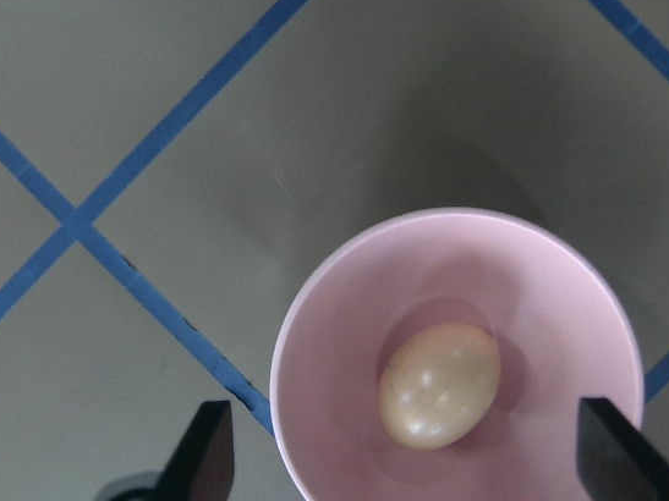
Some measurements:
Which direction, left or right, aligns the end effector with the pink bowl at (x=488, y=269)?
Right
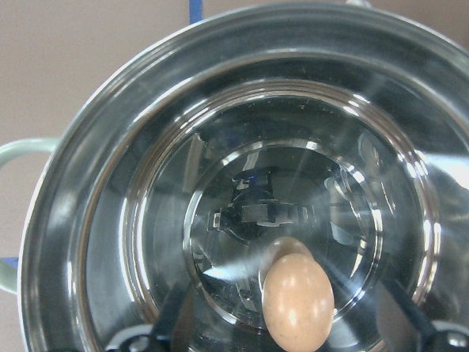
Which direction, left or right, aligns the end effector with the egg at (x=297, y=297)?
Right
